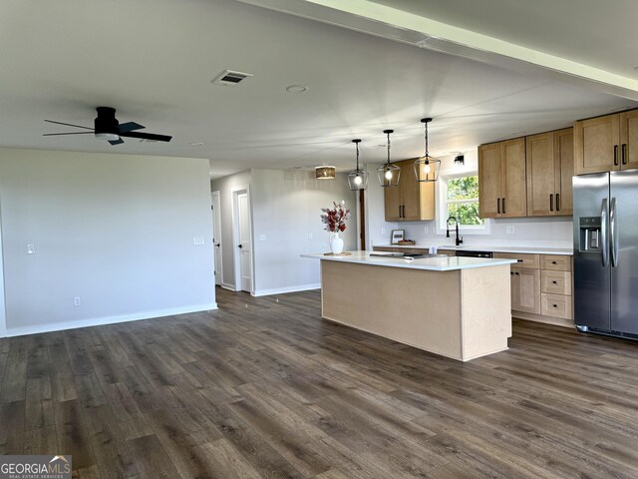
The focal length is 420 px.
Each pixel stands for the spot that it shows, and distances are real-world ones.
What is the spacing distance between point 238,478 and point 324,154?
203 inches

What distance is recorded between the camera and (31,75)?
3002mm

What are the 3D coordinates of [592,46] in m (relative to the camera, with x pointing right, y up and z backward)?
(1.85, 1.31, -2.86)

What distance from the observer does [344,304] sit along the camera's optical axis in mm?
5637

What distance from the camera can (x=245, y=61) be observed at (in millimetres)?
2869

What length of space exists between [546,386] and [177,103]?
153 inches

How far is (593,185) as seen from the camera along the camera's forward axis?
4.64 metres

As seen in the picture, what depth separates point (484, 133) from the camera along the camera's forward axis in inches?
212

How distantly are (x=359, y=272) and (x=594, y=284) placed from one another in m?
2.63

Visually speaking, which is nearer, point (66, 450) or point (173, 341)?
point (66, 450)

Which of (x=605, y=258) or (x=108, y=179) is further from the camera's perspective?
(x=108, y=179)

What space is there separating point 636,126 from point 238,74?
4.02 meters

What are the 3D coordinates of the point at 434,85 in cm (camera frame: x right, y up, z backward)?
(93, 125, -342)

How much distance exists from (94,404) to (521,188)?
18.0 ft

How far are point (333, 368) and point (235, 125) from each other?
275cm

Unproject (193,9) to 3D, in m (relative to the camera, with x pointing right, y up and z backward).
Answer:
(-0.64, 1.18, -2.16)

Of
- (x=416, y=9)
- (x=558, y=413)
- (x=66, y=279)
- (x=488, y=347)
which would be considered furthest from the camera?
(x=66, y=279)

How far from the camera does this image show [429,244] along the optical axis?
24.4 feet

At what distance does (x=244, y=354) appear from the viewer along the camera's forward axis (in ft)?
14.5

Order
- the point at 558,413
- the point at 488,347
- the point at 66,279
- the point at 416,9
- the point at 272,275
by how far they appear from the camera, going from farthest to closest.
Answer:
the point at 272,275
the point at 66,279
the point at 488,347
the point at 558,413
the point at 416,9

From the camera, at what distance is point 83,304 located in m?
5.99

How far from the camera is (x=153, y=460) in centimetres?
244

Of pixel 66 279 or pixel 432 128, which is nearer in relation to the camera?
pixel 432 128
